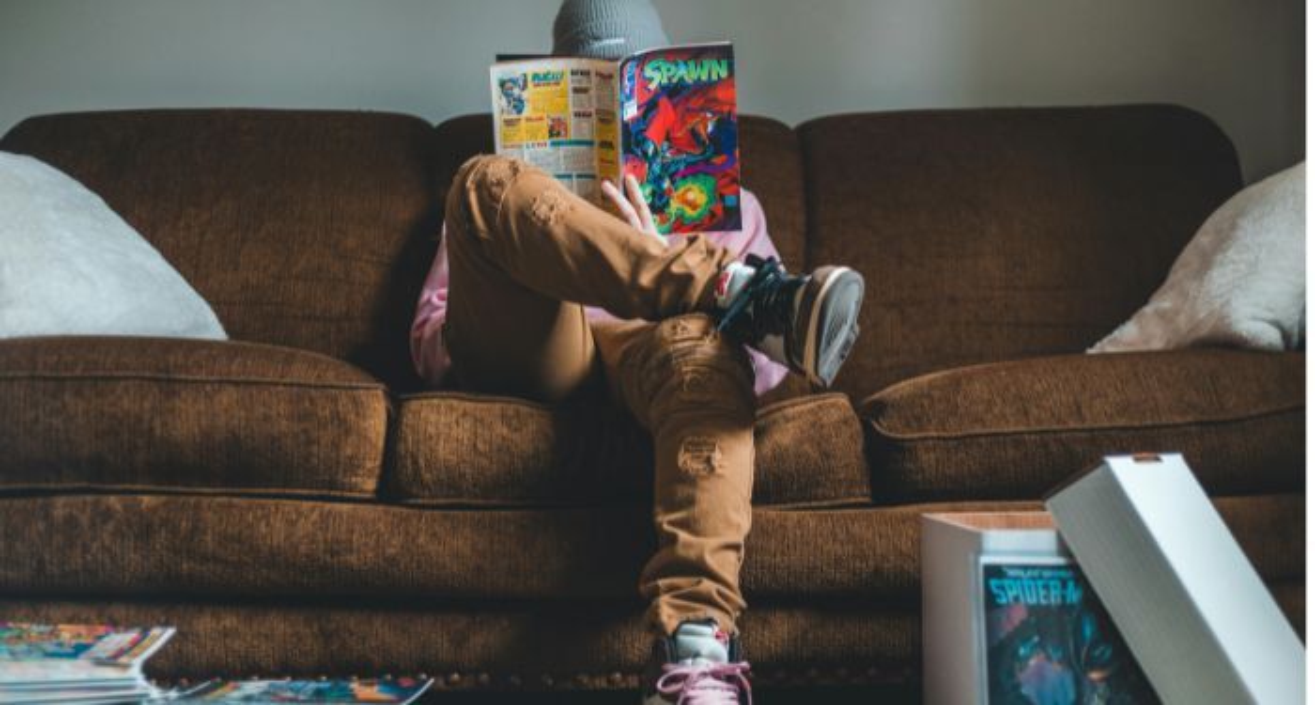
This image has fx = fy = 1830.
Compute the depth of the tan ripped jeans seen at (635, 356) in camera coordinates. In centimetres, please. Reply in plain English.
Seen from the camera, the tan ripped jeans seen at (635, 356) lies at a depth of 231.4cm.
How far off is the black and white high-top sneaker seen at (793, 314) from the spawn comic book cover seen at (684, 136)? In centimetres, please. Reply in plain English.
The spawn comic book cover seen at (684, 136) and the black and white high-top sneaker seen at (793, 314) are 58.8cm apart.
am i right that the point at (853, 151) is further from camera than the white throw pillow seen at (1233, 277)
Yep.
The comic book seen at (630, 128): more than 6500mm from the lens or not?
Nope.
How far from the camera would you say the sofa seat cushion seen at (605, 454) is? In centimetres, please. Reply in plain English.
From the lens, the sofa seat cushion seen at (605, 454) is about 233.3cm away.
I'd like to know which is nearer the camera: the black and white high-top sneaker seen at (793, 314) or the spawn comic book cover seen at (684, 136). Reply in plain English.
The black and white high-top sneaker seen at (793, 314) and the spawn comic book cover seen at (684, 136) differ in depth, and the closer of them is the black and white high-top sneaker.
